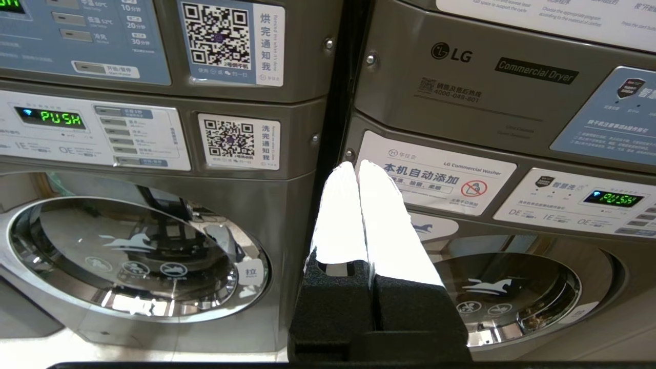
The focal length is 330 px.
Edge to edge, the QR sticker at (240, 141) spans 10.2 cm.
